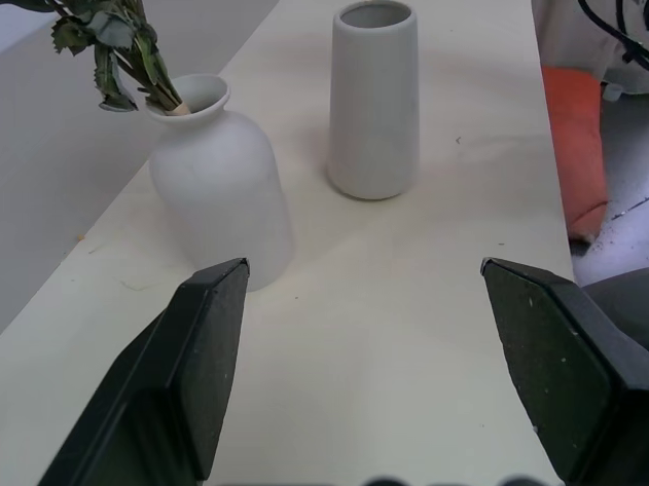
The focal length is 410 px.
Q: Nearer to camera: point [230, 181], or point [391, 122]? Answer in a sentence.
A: Of point [230, 181] and point [391, 122], the shallower in depth is point [230, 181].
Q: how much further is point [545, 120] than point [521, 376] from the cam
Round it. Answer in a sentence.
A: The additional distance from the camera to point [545, 120], beyond point [521, 376], is 0.32 m.
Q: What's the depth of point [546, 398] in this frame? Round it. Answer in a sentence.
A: Point [546, 398] is at a depth of 0.07 m.
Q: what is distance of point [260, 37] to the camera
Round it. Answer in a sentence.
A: The camera is separated from point [260, 37] by 0.59 m.
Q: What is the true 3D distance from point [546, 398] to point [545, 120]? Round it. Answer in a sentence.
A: Measured in 3D, the distance from point [546, 398] to point [545, 120] is 0.41 m.
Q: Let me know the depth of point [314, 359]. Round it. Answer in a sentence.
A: The depth of point [314, 359] is 0.26 m.
